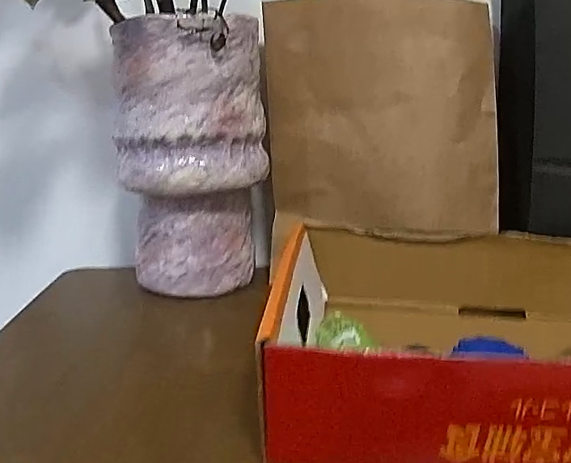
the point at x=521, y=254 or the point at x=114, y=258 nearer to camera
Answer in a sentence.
Of the point at x=521, y=254 and the point at x=114, y=258, the one in front from the camera's view is the point at x=521, y=254.
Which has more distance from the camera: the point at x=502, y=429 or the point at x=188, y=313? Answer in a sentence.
As for the point at x=188, y=313 and the point at x=502, y=429, the farther away is the point at x=188, y=313.
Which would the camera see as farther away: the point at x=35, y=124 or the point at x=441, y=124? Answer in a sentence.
Of the pair the point at x=35, y=124 and the point at x=441, y=124, the one farther out is the point at x=35, y=124.
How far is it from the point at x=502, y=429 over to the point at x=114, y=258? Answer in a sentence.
The straight-line distance between the point at x=502, y=429 and the point at x=114, y=258 is 18.7 inches.
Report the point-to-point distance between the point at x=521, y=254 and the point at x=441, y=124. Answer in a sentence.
Going straight from the point at x=521, y=254 to the point at x=441, y=124 covers 5.2 inches.
